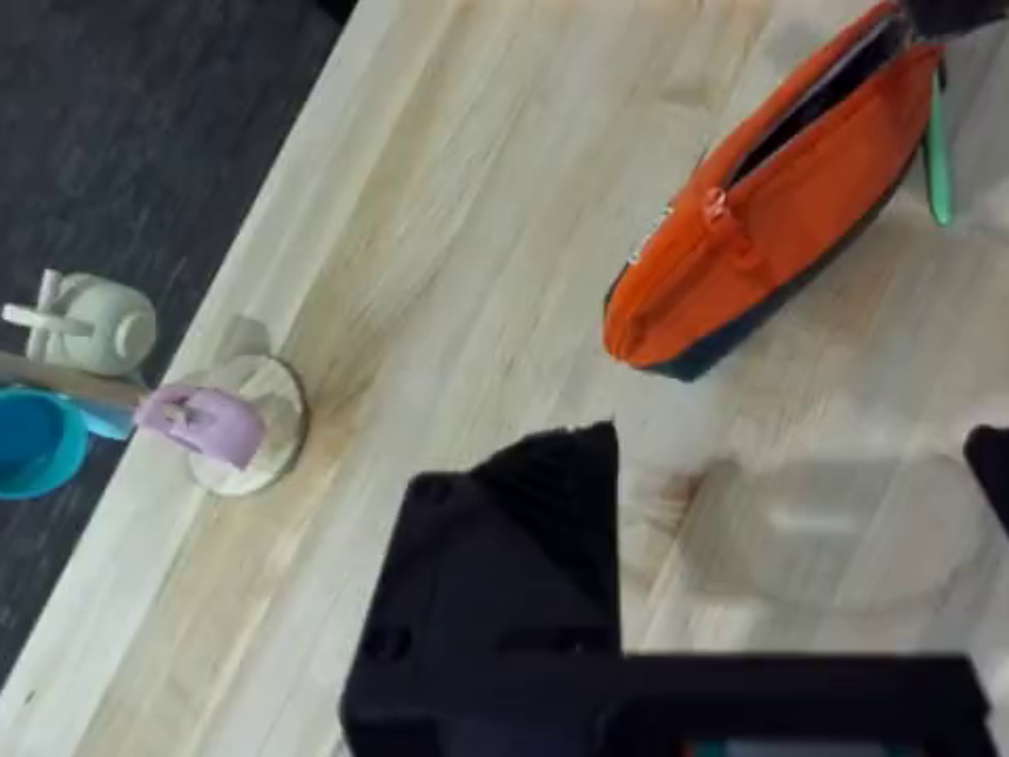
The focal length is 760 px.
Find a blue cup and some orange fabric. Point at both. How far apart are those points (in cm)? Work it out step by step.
Blue cup: pixel (22, 432), depth ≈ 40.1 cm
Orange fabric: pixel (740, 234), depth ≈ 37.3 cm
Gap across the image ≈ 38.6 cm
Depth gap = 40.1 - 37.3 = 2.8 cm
Straight-line distance = sqrt(gap across the image^2 + depth gap^2) = sqrt(38.6^2 + 2.8^2) = 38.7 cm
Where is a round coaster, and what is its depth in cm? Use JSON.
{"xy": [255, 377], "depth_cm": 54.2}
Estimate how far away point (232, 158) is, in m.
1.820
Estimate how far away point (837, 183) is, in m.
0.387
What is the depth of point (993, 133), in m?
0.430
